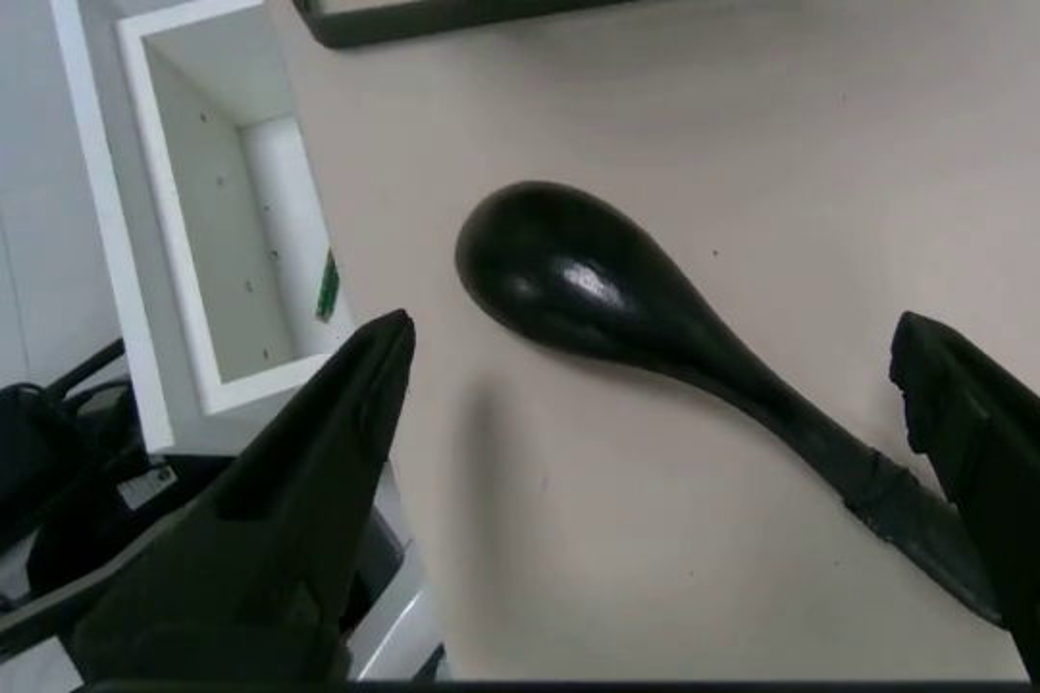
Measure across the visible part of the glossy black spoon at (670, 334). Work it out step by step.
Physical size ≈ 13.4 cm
Edge pixels: (472, 214), (942, 500)
Apparent size = sqrt((942 - 472)^2 + (500 - 214)^2) = 550 px
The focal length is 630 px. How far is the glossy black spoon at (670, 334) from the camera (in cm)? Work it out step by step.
Distance from the camera = focal length * physical size / apparent size = 630 * 13.4 / 550 = 15.3 cm
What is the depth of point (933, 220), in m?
0.17
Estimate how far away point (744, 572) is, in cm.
15.2
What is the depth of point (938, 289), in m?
0.17
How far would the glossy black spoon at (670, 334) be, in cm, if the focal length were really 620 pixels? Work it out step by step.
Distance from the camera = focal length * physical size / apparent size = 620 * 13.4 / 550 = 15.1 cm
